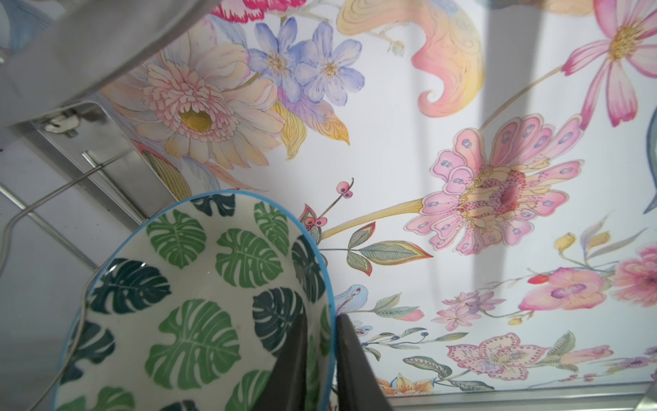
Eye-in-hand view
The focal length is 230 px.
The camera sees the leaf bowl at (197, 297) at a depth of 13.1 cm.
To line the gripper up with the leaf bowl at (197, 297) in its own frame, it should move 6.9 cm to the left and 2.0 cm down.
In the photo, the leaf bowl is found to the left of the gripper.
